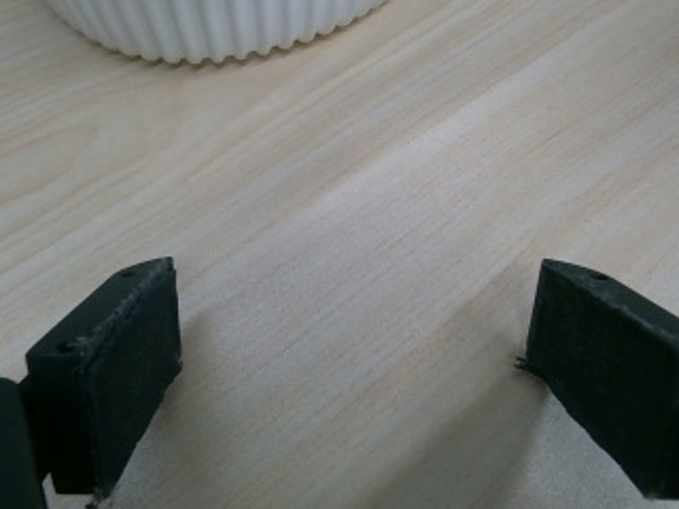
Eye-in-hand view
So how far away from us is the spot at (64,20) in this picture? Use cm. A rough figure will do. 14 cm.
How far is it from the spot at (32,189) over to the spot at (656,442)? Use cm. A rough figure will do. 15 cm.
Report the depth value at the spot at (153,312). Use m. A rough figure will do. 0.08 m.
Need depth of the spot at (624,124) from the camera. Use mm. 143 mm.
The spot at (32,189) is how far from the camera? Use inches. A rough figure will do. 5 in.
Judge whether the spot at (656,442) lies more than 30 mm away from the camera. Yes.
